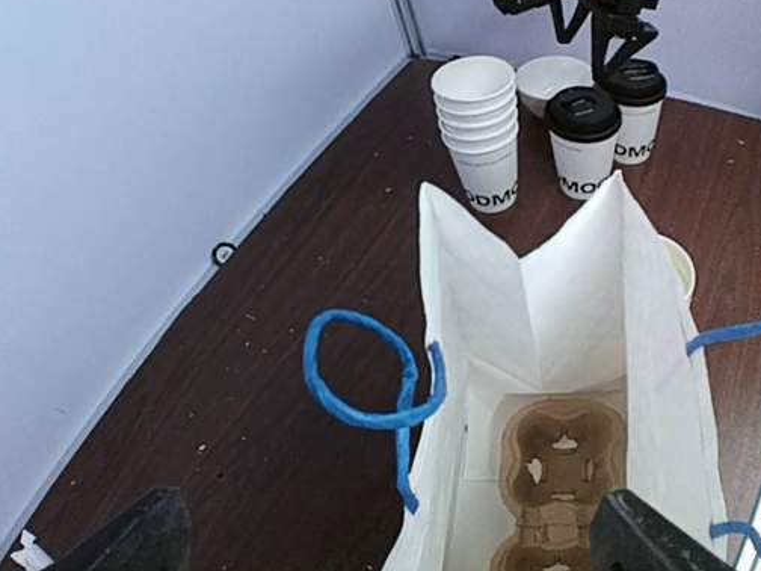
How far in front of the tool tip does the cardboard cup carrier @ (554, 503) sit along the gripper's axis, ignoring sideways offset? A rough figure will do. Answer: 0.20 metres
Check whether the cardboard cup carrier @ (554, 503) lies right of the TCP. (Y/N) Answer: Y
